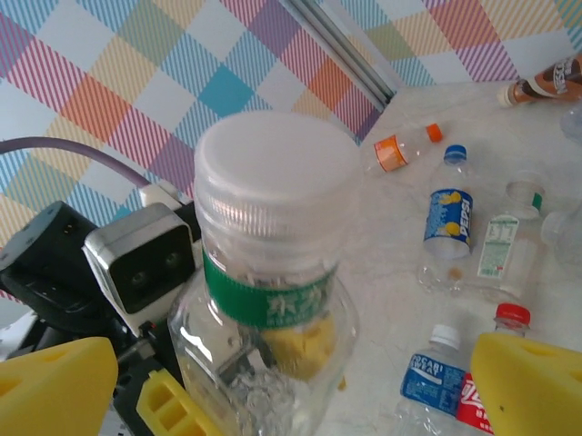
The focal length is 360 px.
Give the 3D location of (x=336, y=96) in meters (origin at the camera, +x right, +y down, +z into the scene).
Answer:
(0.115, -0.287, 0.834)

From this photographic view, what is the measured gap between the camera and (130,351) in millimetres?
185

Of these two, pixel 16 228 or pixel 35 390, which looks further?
pixel 16 228

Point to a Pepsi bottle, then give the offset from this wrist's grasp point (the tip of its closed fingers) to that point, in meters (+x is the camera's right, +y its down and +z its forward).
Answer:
(447,222), offset (0.205, -0.030, 0.364)

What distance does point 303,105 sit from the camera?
80.6 centimetres

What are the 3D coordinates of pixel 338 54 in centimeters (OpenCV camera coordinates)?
(11.6, -37.0, 79.6)

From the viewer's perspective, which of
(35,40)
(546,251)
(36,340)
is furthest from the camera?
(35,40)

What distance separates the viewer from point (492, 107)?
57.7cm

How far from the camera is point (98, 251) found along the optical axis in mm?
153

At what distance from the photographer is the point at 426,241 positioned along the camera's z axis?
468mm

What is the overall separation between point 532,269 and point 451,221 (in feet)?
0.337

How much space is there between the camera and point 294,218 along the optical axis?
0.073 metres

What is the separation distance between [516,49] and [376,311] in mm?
442

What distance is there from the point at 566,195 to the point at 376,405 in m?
0.347

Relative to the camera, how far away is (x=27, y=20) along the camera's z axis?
570 millimetres

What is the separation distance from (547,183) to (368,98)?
1.673ft

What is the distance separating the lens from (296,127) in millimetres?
89

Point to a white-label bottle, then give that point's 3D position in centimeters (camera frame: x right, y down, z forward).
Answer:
[499,246], at (23.3, 3.0, 38.8)

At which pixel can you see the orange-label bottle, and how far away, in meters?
[400,150], 0.631 meters

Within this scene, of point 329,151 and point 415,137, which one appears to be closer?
point 329,151
